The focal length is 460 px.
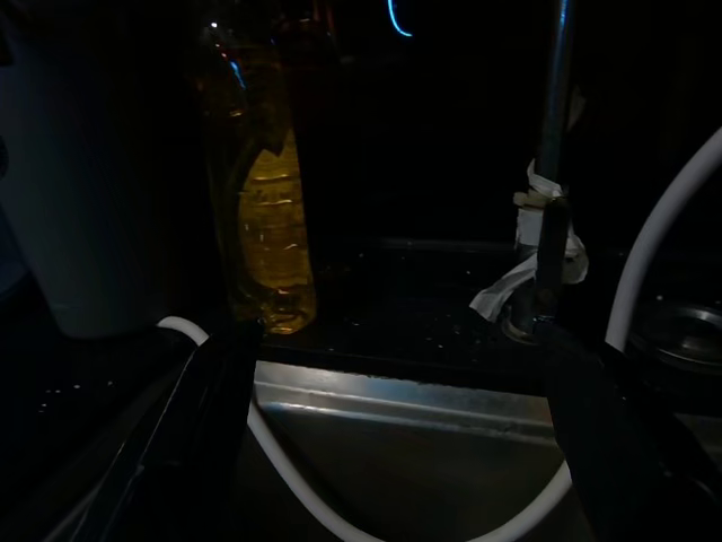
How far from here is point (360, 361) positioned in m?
0.33

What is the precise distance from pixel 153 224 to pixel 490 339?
27.1cm

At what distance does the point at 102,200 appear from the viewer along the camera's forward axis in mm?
325

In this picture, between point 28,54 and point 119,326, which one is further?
point 119,326

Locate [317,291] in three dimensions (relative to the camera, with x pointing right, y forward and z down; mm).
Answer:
(-38, 389, 26)

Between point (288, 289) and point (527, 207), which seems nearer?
point (527, 207)

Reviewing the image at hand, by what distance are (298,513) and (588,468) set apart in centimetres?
31.0

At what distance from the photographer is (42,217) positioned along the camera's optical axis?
0.32 metres

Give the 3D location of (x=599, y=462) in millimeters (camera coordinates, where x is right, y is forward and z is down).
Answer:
(41, 78, 35)

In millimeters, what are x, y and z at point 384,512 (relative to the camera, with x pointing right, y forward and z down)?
(16, 330, 183)

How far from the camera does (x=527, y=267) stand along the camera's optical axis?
27.0cm

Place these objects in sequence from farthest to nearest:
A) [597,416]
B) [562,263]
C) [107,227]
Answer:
[107,227] > [562,263] > [597,416]

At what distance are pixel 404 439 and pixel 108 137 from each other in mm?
294

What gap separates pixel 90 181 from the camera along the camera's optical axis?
318 millimetres

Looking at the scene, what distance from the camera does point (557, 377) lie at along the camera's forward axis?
0.10 m

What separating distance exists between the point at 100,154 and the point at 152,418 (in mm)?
305

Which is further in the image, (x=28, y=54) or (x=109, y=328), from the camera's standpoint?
(x=109, y=328)

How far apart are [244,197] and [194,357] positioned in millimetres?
282

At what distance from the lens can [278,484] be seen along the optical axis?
329mm

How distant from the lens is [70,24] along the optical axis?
11.14 inches

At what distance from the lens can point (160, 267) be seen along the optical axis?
14.37 inches

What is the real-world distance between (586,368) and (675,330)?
27.8cm

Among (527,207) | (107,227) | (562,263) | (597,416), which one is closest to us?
(597,416)
